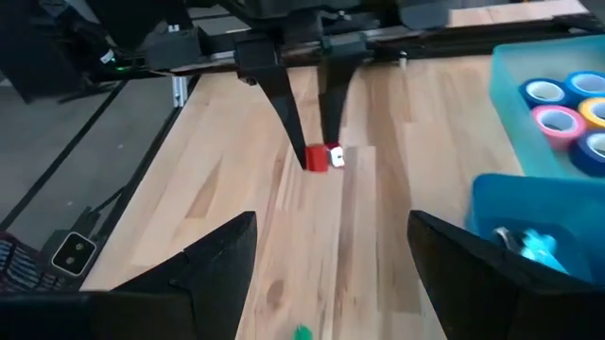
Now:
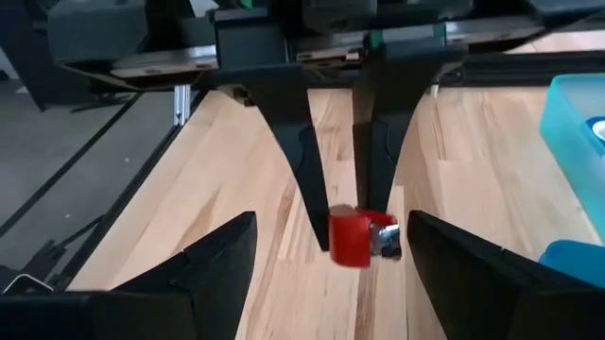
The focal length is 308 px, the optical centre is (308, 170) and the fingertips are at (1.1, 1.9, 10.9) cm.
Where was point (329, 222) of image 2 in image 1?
[305, 150]
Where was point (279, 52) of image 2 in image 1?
[271, 56]
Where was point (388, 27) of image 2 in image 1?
[336, 35]
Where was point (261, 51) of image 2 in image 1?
[261, 57]
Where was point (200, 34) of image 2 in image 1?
[224, 45]
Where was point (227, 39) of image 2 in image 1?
[242, 50]
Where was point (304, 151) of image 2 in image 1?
[289, 111]
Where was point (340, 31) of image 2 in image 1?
[306, 42]
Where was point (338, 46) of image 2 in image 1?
[306, 47]
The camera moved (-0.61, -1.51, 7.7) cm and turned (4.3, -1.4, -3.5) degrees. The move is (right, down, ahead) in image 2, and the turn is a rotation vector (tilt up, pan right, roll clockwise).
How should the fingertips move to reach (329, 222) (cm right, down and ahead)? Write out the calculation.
Match in image 1: (305, 150)
Lens distortion: small
Corrected for the turn = (305, 150) rotated by (-4.3, 1.4, 3.5) degrees = (313, 173)
Parallax in y = 173 - 222 = -49 px
Pixels from centre = 173 - 170 = 3 px
Depth = (focal length · move down - pixels from centre · move ahead) / parallax = (308 · (-1.51) - 3 · 7.7) / (-49) = (-465.08 - 23.1) / (-49) = -488.18 / (-49) = 10.0 cm
Right of the camera = (x - centre x) · depth / focal length = (329 - 308) · 10.0 / 308 = 0.7 cm
Down from the camera = (y - centre y) · depth / focal length = (222 - 170) · 10.0 / 308 = 1.7 cm
Offset = (right, down, depth) - fingertips = (0.7, 1.7, 10.0) - (1.1, 1.9, 10.9) = (-0.4, -0.2, -0.9) cm
Between the fingers? yes
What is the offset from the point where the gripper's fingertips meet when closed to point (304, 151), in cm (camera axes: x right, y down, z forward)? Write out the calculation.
Match in image 1: (289, 111)
Lens distortion: small
Corrected for the turn = (289, 111) rotated by (-4.3, 1.4, 3.5) degrees = (300, 134)
Parallax in y = 134 - 151 = -17 px
Pixels from centre = 134 - 170 = -36 px
Depth = (focal length · move down - pixels from centre · move ahead) / parallax = (308 · (-1.51) - (-36) · 7.7) / (-17) = (-465.08 - (-277.2)) / (-17) = -187.88 / (-17) = 11.1 cm
Right of the camera = (x - centre x) · depth / focal length = (304 - 308) · 11.1 / 308 = -0.1 cm
Down from the camera = (y - centre y) · depth / focal length = (151 - 170) · 11.1 / 308 = -0.7 cm
Offset = (right, down, depth) - fingertips = (-0.1, -0.7, 11.1) - (1.1, 1.9, 10.9) = (-1.2, -2.6, 0.2) cm
Between the fingers? no
